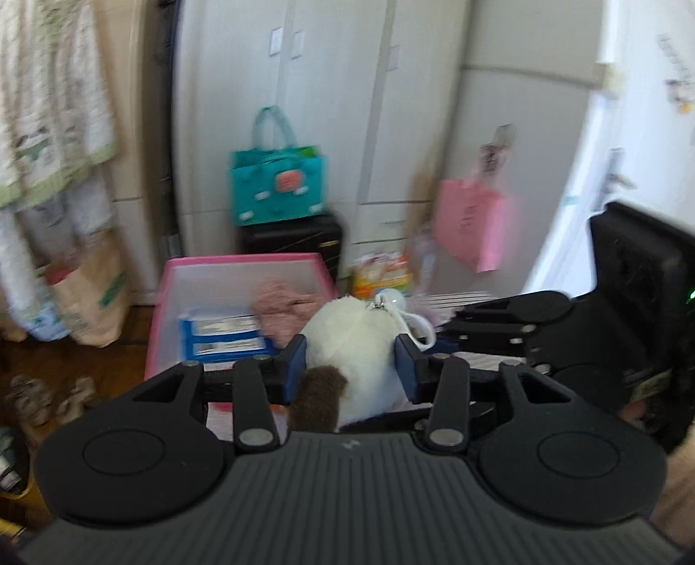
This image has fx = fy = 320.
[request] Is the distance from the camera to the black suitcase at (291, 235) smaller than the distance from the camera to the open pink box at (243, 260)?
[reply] Nope
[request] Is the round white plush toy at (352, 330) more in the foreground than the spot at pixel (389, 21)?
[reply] Yep
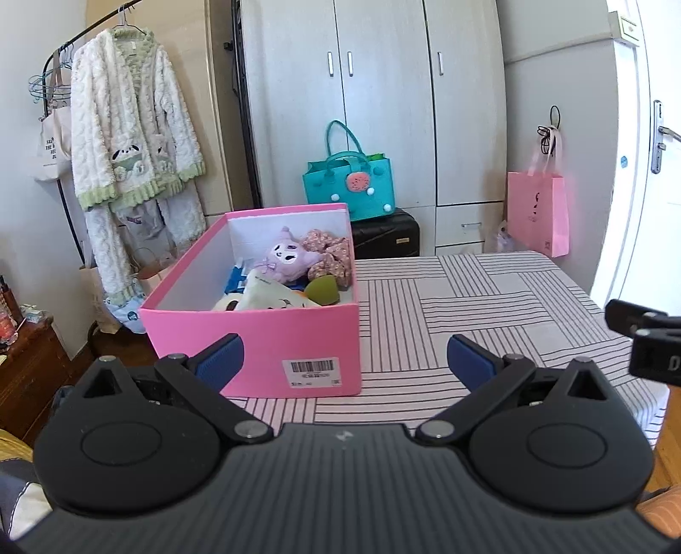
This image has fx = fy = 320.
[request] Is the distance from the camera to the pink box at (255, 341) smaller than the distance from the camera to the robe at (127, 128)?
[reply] Yep
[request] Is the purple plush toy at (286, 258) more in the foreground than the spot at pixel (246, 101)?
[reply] Yep
